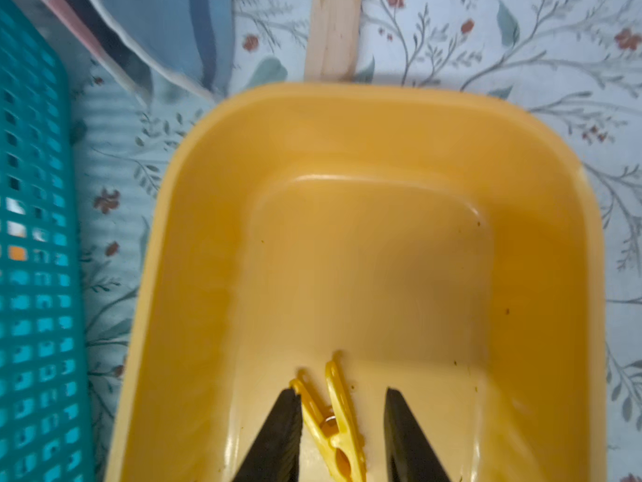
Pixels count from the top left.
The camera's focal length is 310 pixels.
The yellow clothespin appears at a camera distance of 0.160 m.
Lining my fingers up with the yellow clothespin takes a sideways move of 0.005 m left.
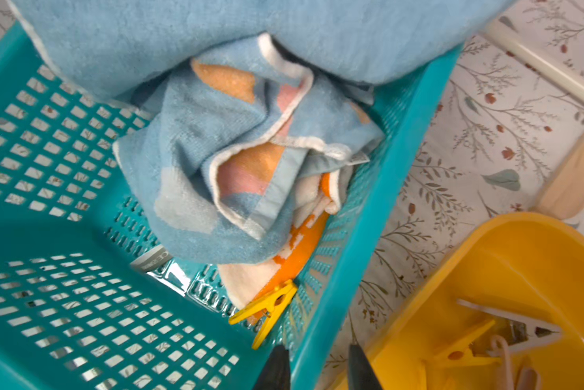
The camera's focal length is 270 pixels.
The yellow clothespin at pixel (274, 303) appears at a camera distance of 0.211 m.
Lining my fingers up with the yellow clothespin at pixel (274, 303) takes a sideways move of 0.036 m left.
